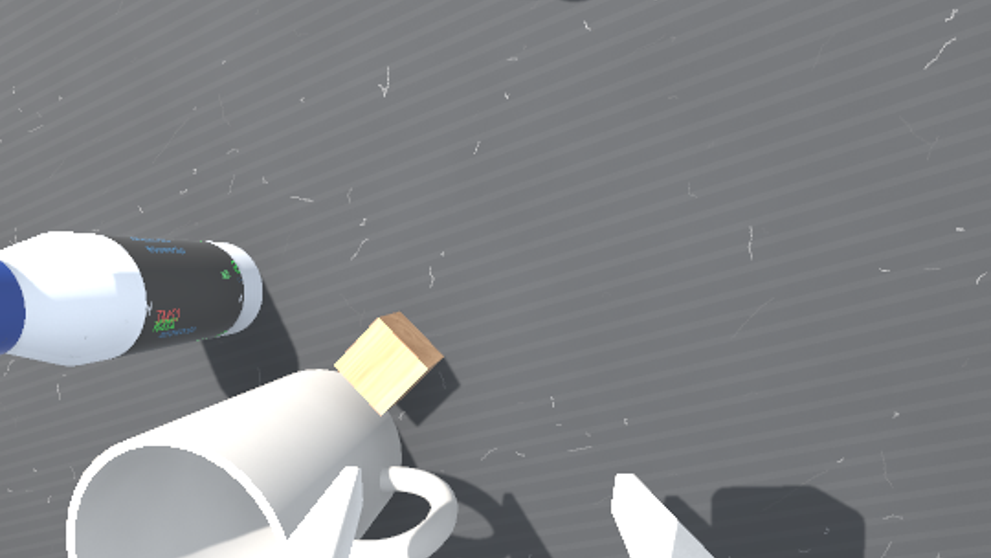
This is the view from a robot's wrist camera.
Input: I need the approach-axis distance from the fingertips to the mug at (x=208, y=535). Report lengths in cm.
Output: 5.5 cm
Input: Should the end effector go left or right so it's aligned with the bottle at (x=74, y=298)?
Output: left
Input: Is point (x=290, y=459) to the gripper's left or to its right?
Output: left
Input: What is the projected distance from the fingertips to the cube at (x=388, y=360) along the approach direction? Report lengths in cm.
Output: 7.7 cm
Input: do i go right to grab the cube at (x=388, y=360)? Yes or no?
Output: no
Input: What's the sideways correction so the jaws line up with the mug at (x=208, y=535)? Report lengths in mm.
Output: left 110 mm
